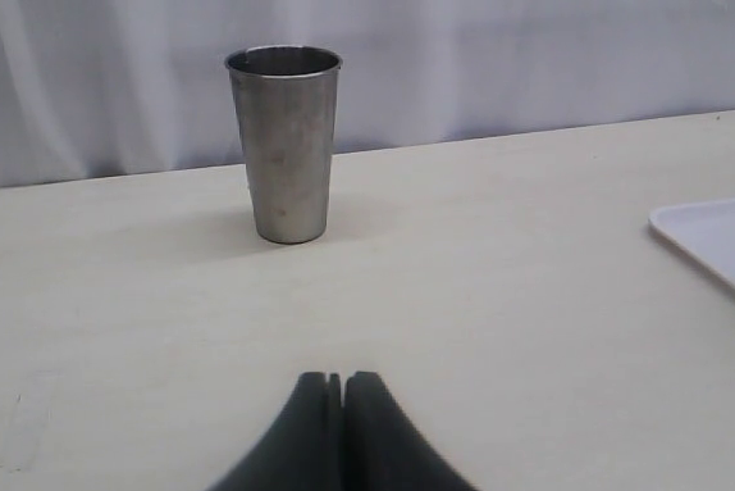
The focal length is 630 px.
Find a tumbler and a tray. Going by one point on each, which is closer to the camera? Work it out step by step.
Tumbler: at (283, 145), depth ≈ 47.0 cm
Tray: at (715, 242), depth ≈ 52.3 cm
Compare the depths: 47.0 < 52.3
Closer: tumbler
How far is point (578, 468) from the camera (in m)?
0.33
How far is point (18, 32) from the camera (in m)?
0.55
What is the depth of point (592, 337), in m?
0.42
